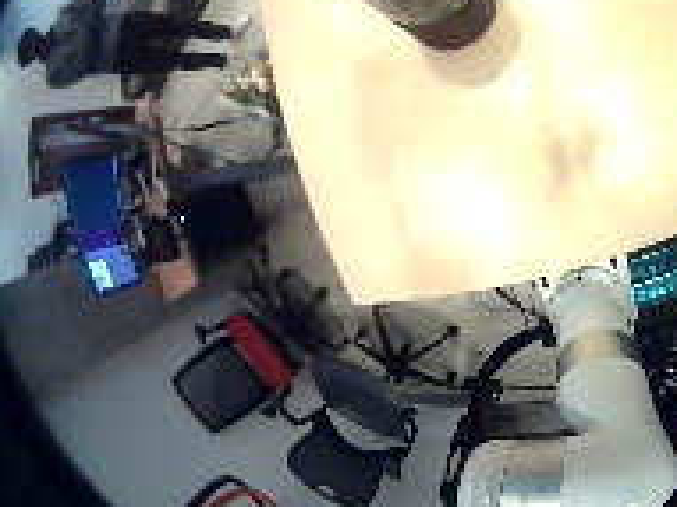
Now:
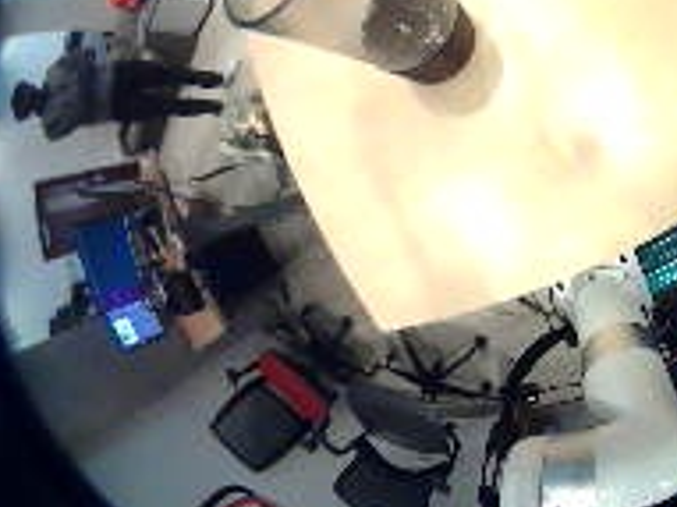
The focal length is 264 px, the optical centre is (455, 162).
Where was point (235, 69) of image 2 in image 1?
[245, 24]
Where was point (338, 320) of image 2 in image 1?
[313, 290]
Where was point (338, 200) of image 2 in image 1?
[329, 162]
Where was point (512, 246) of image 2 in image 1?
[502, 233]
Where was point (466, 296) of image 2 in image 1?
[448, 278]
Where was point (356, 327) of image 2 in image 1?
[329, 299]
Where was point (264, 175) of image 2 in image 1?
[258, 133]
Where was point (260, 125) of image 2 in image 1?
[262, 82]
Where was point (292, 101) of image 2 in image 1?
[296, 54]
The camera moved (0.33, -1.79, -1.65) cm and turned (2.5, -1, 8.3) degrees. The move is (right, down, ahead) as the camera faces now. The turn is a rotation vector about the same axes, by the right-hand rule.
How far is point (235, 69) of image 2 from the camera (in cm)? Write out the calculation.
Same point in image 1: (245, 24)
Lens distortion: too large to triangulate
Depth: about 145.5 cm
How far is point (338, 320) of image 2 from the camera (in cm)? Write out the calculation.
Same point in image 1: (313, 290)
Lens distortion: too large to triangulate
Depth: about 151.4 cm
